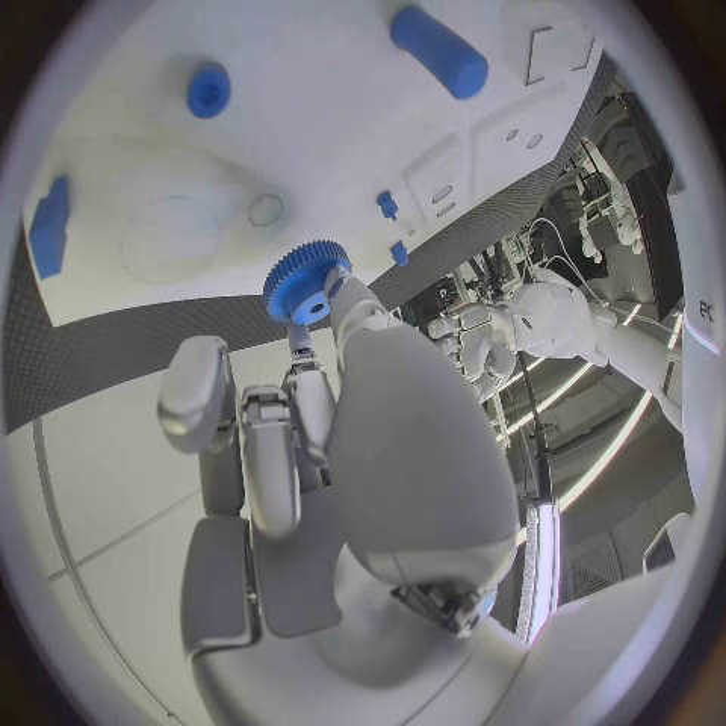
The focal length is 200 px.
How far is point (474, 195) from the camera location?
0.203 meters

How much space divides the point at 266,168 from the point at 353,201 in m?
0.078

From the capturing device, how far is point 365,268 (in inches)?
11.20

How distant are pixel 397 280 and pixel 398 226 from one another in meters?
0.219

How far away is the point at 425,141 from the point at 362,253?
5.41 inches

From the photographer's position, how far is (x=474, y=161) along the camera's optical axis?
0.458ft

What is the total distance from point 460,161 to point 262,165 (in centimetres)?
16.6

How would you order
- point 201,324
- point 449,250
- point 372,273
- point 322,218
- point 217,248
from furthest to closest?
1. point 449,250
2. point 372,273
3. point 201,324
4. point 322,218
5. point 217,248

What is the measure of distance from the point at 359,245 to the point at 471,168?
0.139 m

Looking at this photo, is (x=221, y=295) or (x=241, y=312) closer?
(x=221, y=295)

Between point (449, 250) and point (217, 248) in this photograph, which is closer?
point (217, 248)

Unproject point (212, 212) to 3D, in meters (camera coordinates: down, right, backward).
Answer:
(-0.070, -0.083, -0.090)

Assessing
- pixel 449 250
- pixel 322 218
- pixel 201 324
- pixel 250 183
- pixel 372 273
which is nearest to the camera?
pixel 250 183

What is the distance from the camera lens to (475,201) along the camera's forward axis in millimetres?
221

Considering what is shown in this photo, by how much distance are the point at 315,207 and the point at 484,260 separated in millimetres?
804

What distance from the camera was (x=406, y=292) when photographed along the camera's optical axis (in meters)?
0.584

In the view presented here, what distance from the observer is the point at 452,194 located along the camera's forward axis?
185 millimetres

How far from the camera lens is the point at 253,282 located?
7.06 inches

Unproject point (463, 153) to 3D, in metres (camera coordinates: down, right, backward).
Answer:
(-0.147, 0.094, -0.128)

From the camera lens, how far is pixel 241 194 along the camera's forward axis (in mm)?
91

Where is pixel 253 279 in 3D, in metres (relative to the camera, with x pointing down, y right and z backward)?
(-0.064, -0.096, -0.174)

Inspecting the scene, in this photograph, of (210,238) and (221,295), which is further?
(221,295)

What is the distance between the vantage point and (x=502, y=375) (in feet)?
0.787
